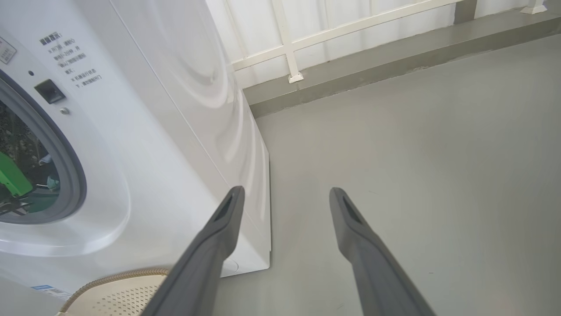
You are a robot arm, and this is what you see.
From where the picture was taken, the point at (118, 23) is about 8 inches away.
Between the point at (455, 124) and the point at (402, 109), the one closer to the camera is the point at (455, 124).
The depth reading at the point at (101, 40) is 7 inches.
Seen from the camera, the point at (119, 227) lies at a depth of 13 inches.
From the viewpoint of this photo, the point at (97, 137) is 10 inches away.
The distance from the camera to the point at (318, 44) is 40 inches.
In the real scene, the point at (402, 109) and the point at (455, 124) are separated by 7 inches, point to point.
